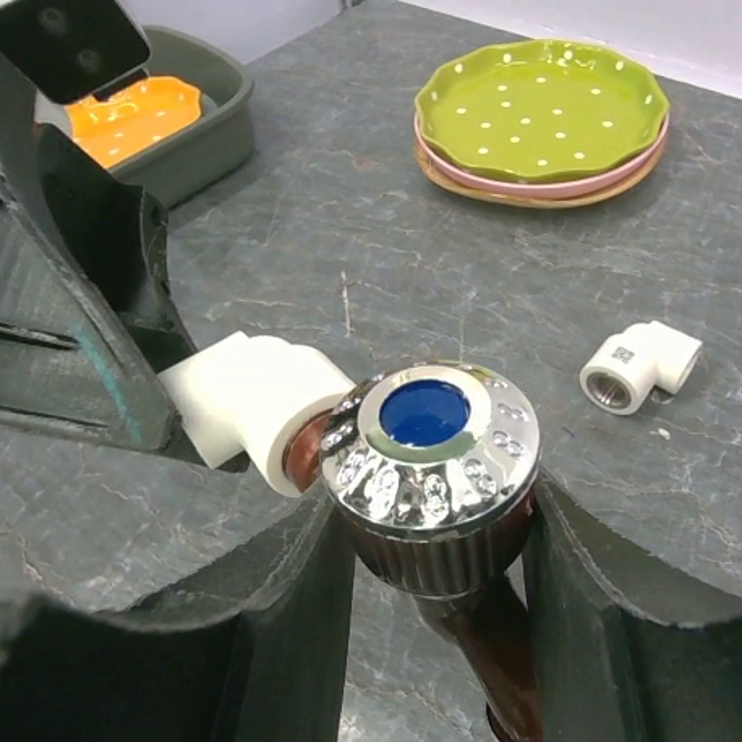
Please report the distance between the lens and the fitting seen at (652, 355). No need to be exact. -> about 35 cm
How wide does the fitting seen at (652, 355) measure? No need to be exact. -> about 5 cm
